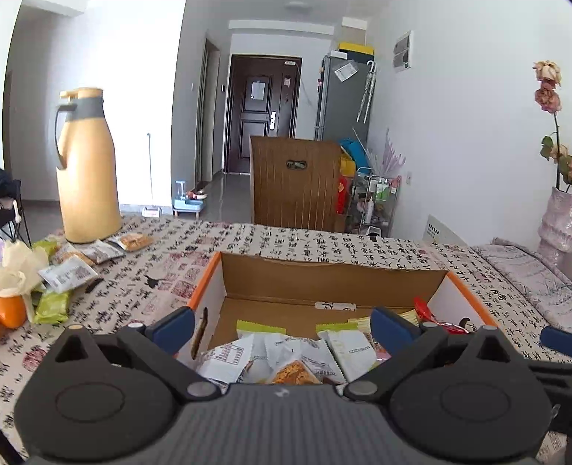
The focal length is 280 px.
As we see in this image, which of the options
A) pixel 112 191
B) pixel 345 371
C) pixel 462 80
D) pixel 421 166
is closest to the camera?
pixel 345 371

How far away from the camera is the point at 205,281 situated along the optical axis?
0.272 m

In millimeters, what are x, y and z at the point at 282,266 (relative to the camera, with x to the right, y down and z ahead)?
(-4, 42, 344)

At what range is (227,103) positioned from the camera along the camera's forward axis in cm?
420.7

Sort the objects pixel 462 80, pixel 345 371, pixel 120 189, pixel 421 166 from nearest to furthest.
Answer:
pixel 345 371, pixel 462 80, pixel 421 166, pixel 120 189

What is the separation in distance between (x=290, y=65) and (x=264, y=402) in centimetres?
481.4

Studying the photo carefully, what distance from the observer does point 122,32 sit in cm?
185.6

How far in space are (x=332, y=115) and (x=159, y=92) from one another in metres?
1.779

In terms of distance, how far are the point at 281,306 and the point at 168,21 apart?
2833 mm

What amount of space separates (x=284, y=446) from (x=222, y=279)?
12.52 inches

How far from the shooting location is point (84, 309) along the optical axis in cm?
28.8

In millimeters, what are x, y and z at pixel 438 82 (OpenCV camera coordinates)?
(924, -915, 1302)

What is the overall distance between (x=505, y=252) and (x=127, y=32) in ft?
10.695

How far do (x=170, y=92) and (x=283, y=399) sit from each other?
273.9cm

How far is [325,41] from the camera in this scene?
3.728 m

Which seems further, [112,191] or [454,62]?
[454,62]

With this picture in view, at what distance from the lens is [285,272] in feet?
1.140

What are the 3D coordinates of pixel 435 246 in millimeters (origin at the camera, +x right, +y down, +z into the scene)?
(369, 33, 610)

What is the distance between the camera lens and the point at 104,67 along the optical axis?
199.0 centimetres

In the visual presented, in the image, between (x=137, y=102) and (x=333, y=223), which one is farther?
(x=137, y=102)

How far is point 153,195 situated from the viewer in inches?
101.27

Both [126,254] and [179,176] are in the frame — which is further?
[179,176]

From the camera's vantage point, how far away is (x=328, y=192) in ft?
3.783
